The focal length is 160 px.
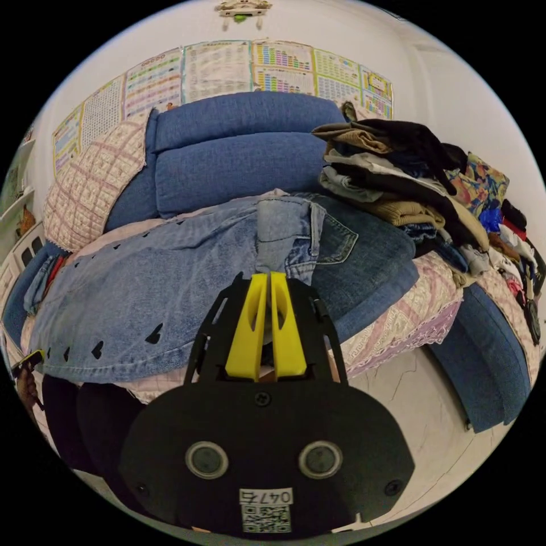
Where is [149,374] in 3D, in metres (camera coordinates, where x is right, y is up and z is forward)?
(-0.304, -0.226, 0.277)

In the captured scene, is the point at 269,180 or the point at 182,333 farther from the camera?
the point at 269,180

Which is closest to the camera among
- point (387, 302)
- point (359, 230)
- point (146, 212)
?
point (387, 302)

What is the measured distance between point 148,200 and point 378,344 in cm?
183.8

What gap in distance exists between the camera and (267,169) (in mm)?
1100

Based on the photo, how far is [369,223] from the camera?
576 millimetres

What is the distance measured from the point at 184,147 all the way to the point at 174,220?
68.1 centimetres

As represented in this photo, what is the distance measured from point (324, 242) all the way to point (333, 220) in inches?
6.02

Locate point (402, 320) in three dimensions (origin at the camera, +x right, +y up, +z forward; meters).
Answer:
(0.506, -0.162, 0.521)

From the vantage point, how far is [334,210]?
674 mm

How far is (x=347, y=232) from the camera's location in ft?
1.886

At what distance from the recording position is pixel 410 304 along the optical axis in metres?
0.543

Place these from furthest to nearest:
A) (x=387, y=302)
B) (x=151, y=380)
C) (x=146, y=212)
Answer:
(x=146, y=212), (x=387, y=302), (x=151, y=380)

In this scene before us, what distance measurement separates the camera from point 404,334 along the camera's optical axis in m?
0.532

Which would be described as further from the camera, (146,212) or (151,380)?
(146,212)

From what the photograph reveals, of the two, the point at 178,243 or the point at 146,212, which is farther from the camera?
the point at 146,212

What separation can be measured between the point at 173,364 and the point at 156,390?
0.142 meters

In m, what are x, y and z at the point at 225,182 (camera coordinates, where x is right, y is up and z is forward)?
(-0.392, 0.748, 1.086)

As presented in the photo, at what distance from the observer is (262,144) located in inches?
40.63

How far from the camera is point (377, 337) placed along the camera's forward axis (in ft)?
1.605

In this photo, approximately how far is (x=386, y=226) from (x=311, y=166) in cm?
96.4

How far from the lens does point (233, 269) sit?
46.9cm

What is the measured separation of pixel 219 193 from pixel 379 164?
1.092 metres
